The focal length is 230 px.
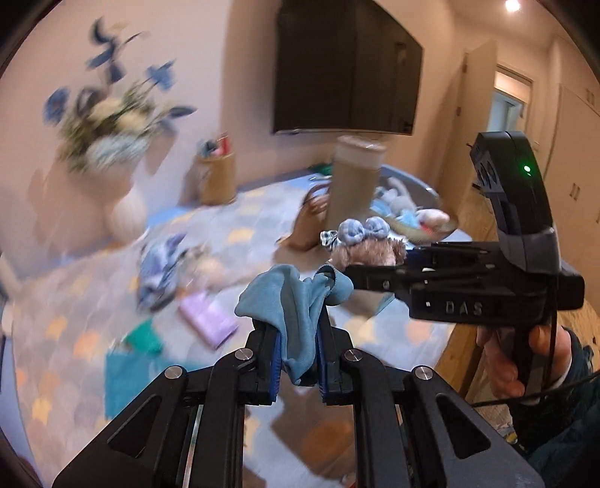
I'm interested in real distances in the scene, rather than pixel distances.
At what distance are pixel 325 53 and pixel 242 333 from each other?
65.0 cm

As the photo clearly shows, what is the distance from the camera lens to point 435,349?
24.4 centimetres

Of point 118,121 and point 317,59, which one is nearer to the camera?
point 118,121

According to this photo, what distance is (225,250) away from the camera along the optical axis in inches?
14.61

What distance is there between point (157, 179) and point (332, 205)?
15.08 inches

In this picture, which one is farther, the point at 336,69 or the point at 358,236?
the point at 336,69

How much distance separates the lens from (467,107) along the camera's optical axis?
138.7cm

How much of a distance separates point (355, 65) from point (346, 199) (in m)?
0.553

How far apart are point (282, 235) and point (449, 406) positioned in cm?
38.5

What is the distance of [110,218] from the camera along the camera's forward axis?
12.22 inches

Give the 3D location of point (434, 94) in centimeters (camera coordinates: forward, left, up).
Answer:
(128.8, -110.3, 125.2)

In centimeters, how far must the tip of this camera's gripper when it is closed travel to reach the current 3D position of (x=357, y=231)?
8.9

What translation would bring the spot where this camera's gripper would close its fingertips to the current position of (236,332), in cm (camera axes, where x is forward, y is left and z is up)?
(12.5, 7.2, -6.3)

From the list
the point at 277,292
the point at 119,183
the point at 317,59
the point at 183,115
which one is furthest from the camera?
the point at 317,59

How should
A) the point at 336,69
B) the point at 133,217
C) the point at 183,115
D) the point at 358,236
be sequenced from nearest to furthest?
1. the point at 358,236
2. the point at 133,217
3. the point at 183,115
4. the point at 336,69

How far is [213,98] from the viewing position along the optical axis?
1.344 feet

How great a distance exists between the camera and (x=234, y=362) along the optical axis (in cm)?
6.9

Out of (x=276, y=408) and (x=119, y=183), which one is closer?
(x=276, y=408)

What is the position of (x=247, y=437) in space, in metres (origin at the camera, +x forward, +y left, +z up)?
(0.161, 0.047, -0.175)

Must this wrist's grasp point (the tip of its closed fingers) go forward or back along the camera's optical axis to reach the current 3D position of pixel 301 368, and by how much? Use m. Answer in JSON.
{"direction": "back", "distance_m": 0.045}

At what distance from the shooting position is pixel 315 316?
0.099 metres

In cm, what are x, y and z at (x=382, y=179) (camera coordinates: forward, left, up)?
(55.6, -22.3, 18.4)

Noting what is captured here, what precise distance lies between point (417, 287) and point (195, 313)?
236 millimetres

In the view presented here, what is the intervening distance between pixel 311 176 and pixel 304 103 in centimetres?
24.3

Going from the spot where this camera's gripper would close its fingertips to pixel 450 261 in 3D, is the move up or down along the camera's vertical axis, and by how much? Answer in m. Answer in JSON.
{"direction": "up", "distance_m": 0.027}

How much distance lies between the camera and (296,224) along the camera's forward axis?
1.184 ft

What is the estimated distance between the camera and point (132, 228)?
343 millimetres
